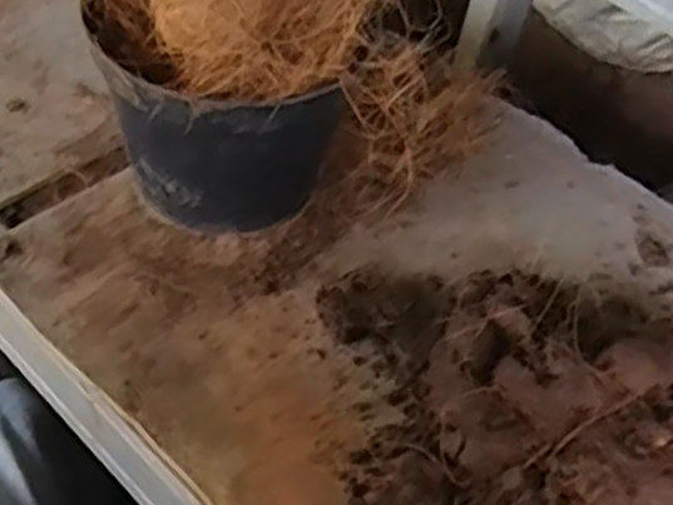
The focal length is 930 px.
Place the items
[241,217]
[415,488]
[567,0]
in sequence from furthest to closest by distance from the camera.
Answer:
[567,0]
[241,217]
[415,488]

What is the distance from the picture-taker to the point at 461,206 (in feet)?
2.130

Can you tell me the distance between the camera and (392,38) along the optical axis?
53.2 cm

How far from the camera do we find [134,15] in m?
0.552

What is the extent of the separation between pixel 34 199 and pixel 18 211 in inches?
0.52

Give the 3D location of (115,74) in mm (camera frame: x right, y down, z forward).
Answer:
(-121, -98, 505)

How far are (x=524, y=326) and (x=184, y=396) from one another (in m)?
0.194

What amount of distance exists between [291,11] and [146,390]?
226 millimetres

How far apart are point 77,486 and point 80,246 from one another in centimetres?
18.6

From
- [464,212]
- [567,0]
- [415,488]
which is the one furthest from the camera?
[567,0]

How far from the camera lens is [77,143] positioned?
641mm

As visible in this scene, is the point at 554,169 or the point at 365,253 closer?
the point at 365,253

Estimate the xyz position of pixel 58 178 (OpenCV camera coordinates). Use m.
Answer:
(-0.188, -0.050, 0.622)

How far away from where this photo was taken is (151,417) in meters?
0.515

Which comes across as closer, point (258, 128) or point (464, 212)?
point (258, 128)

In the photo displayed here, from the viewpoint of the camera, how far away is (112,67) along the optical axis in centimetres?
50.3

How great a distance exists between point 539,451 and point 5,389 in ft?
1.255

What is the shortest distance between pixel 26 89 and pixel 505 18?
0.595m

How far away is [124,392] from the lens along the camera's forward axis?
20.46 inches

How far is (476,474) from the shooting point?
499 mm

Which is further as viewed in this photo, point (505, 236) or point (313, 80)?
point (505, 236)

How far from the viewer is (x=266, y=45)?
49.4cm

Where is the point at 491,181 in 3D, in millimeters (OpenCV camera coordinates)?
(111, -51, 672)
